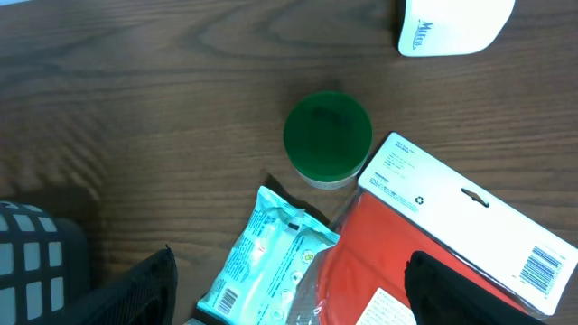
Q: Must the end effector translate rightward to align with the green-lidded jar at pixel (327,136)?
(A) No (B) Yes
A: (B) Yes
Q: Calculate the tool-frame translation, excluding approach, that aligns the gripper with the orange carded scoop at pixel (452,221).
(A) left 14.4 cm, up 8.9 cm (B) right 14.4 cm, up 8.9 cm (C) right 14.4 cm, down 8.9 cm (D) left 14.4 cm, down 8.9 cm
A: (C) right 14.4 cm, down 8.9 cm
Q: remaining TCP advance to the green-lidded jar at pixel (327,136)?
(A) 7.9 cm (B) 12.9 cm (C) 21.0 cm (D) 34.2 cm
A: (B) 12.9 cm
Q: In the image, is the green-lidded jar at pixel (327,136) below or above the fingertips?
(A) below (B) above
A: (B) above
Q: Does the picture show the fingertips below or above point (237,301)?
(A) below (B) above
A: (B) above
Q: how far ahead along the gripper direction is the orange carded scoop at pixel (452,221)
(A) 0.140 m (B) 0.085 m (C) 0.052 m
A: (A) 0.140 m
